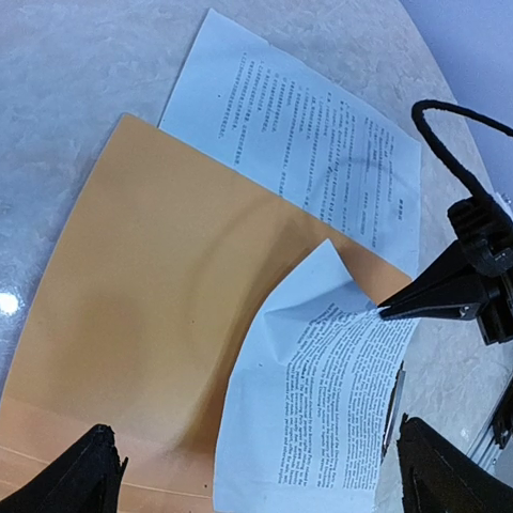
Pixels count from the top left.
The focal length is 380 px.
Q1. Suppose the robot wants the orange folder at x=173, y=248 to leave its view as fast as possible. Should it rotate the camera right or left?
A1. Right

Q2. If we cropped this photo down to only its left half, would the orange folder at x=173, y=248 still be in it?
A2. Yes

